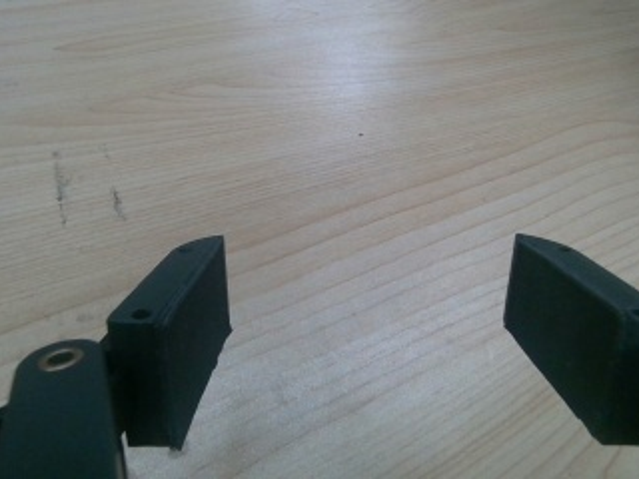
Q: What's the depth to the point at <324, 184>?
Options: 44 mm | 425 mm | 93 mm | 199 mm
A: 199 mm
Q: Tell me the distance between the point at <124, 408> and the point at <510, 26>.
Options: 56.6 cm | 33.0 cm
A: 33.0 cm
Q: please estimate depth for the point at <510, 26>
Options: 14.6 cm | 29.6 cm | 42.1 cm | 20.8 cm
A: 29.6 cm
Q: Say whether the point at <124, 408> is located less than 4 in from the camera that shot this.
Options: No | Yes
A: Yes
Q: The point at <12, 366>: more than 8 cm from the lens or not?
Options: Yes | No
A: Yes
